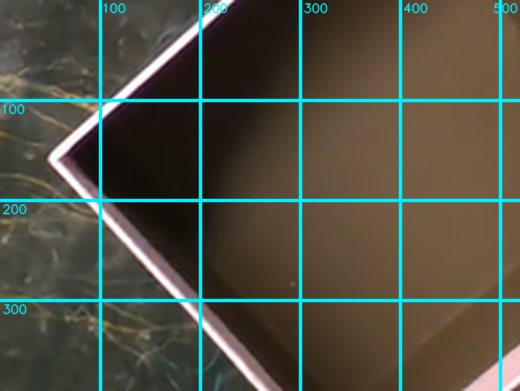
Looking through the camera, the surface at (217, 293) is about 14.6 inches away.
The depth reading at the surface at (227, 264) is 15.5 inches.
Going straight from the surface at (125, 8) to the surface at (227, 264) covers 4.0 inches.
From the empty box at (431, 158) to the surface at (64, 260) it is 5.5 inches.
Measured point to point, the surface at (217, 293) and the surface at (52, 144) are 3.2 inches apart.
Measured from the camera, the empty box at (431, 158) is 15.3 inches away.
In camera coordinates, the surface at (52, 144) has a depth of 15.2 inches.
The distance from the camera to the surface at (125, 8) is 14.9 inches.
